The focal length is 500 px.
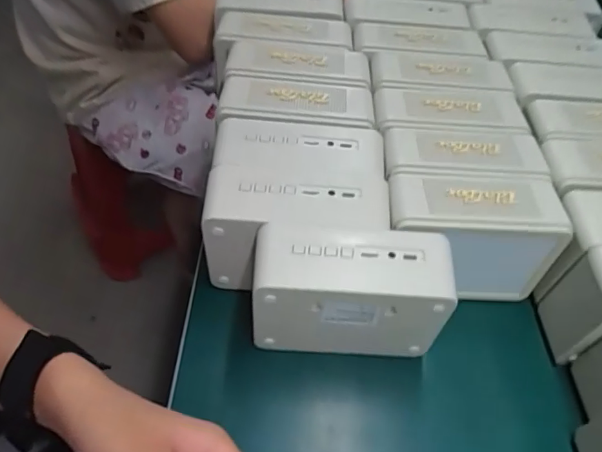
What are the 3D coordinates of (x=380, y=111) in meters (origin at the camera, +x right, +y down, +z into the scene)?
(0.071, -0.102, 0.448)

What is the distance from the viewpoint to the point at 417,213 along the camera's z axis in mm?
371

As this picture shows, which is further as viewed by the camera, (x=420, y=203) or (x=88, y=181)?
(x=88, y=181)

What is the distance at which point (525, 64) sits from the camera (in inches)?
19.48

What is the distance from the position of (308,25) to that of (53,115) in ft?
4.809

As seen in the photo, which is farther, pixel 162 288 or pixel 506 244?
pixel 162 288

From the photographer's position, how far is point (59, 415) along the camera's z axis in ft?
0.920

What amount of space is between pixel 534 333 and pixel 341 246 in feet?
0.667

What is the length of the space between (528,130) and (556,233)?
0.115 meters

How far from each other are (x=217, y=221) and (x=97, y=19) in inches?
21.90

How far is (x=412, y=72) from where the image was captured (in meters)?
0.473

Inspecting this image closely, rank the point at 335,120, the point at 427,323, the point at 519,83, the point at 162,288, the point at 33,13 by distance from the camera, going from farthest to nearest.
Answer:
the point at 162,288 → the point at 33,13 → the point at 519,83 → the point at 335,120 → the point at 427,323

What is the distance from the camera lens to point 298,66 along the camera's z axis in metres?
0.468

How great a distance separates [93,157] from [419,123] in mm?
1019

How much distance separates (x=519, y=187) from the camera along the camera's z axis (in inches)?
15.40

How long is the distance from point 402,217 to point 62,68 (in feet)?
2.271

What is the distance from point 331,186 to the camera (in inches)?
15.03

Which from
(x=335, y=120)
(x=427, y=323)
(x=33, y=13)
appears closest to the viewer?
(x=427, y=323)

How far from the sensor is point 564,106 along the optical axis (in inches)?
18.02

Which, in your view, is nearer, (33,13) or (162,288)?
(33,13)

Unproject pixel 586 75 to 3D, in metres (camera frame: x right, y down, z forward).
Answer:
(0.281, -0.149, 0.488)

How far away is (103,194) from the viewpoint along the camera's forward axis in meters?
1.264

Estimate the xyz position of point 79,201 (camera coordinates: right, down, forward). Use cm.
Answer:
(-55.6, -6.2, 128.1)
